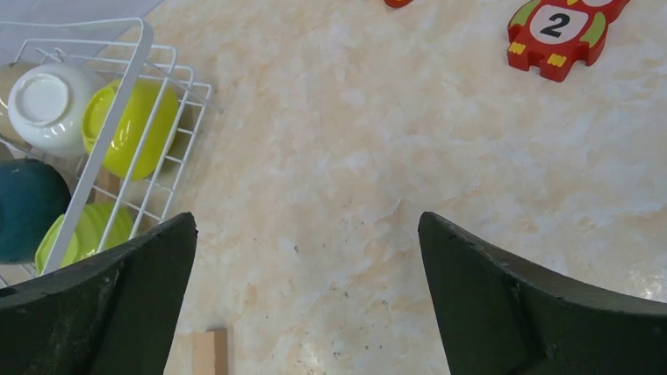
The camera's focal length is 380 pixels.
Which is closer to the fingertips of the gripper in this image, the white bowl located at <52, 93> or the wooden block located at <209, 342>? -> the wooden block
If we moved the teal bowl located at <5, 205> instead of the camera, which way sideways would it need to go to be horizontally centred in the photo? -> right
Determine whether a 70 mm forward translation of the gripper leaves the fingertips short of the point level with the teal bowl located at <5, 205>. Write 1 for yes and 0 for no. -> 1
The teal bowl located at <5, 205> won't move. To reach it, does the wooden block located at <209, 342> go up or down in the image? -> up
